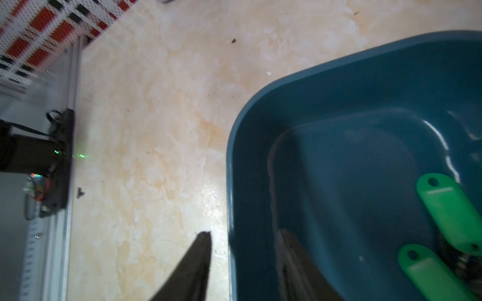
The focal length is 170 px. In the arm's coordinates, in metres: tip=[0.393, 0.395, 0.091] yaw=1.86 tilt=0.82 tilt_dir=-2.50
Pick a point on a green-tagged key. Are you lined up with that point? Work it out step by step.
Green-tagged key: at (430, 275)
Where the gripper would land if lowered vertically: (267, 229)
Offset right in the image ≈ 0.103 m
Offset up in the image ≈ -0.018 m
Image right, in the arm's axes = (cos(yaw), sin(yaw)) = (cos(1.86), sin(1.86)) = (-0.285, 0.958)
Image up, in the arm's axes = (-sin(yaw), cos(yaw)) = (-0.958, -0.285)
Move = offset right × image right + offset up × image up = 0.103 × (-0.285, 0.958) + (-0.018) × (-0.958, -0.285) = (-0.012, 0.104) m
Goal = tip + move = (0.393, 0.395) + (-0.012, 0.104) = (0.381, 0.499) m
Distance to move = √((-0.012)² + 0.104²) = 0.105 m
Lined up (within 0.02 m)? 0.105 ≥ 0.02, so no
